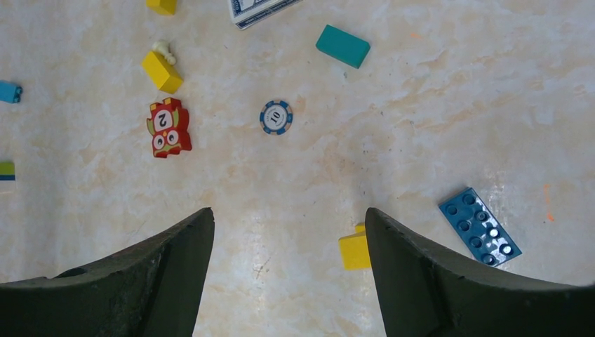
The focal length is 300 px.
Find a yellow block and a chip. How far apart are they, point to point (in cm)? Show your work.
Yellow block: at (162, 73), depth ≈ 37.6 cm
Chip: at (276, 114), depth ≈ 34.2 cm
Difference across the image ≈ 15.5 cm
Depth difference = 37.6 - 34.2 = 3.4 cm
Straight-line distance = √(difference across the image² + depth difference²) = √(15.5² + 3.4²) = 15.9 cm
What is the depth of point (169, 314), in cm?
9.4
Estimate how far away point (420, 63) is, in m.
0.289
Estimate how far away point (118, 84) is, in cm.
43.8
